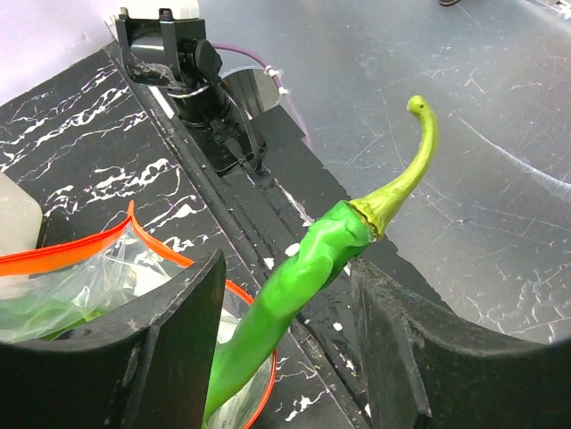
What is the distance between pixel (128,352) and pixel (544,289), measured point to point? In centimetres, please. distance from pixel (128,352) to pixel (544,289) is roughly 38.4 cm
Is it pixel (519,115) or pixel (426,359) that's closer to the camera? Of the two, pixel (519,115) and pixel (426,359), the one nearest the camera is pixel (426,359).
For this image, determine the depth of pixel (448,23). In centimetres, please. In this image, the depth of pixel (448,23) is roughly 51.6 cm.
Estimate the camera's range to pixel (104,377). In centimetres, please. Measured from the camera, pixel (104,377) is 6.2 cm away.
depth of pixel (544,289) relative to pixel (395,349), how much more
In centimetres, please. Pixel (544,289) is more remote from the camera than pixel (395,349) by 25.4 cm.
